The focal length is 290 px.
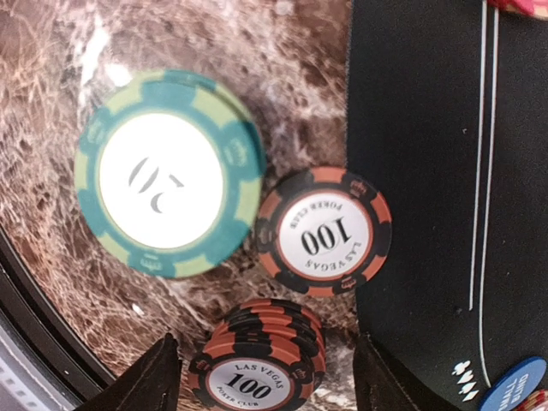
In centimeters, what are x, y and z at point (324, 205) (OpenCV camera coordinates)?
(1.6, 0.0, 7.9)

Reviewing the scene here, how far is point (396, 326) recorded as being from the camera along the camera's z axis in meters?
0.092

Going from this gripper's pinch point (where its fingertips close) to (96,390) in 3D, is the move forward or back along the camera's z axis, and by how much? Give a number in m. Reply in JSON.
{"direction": "forward", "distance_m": 0.019}

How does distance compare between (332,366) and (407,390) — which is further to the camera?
(332,366)

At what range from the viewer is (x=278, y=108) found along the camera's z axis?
7.7cm

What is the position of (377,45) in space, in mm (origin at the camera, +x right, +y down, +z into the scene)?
(31, -44, 69)

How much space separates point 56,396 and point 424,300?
7.66 inches

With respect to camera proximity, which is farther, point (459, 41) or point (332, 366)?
point (332, 366)

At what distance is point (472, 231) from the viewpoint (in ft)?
0.268

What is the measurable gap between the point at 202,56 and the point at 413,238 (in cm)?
8.3

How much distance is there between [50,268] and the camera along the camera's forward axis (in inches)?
3.71

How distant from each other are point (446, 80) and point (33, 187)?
144 millimetres

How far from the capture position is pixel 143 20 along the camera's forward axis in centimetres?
7.1

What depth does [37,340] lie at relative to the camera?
4.19 inches

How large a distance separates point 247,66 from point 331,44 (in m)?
0.024

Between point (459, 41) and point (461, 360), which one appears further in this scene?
point (461, 360)

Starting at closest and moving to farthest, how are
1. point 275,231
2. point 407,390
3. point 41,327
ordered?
point 407,390 < point 275,231 < point 41,327

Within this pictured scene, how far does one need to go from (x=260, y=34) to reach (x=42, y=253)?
112mm

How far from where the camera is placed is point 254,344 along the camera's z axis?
2.95 inches

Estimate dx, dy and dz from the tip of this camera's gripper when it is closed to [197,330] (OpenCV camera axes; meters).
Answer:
(-0.025, -0.007, 0.004)

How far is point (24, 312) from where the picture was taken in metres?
0.102

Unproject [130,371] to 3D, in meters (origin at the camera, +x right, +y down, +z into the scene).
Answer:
(-0.038, 0.047, 0.068)

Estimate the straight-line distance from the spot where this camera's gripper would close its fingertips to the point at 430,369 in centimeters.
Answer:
7.2

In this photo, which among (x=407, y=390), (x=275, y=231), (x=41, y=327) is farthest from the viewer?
(x=41, y=327)

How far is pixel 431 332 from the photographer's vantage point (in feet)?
0.305

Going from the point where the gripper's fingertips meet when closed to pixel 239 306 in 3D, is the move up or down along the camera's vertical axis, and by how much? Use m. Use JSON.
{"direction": "up", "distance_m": 0.019}

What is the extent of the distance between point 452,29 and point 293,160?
0.215ft
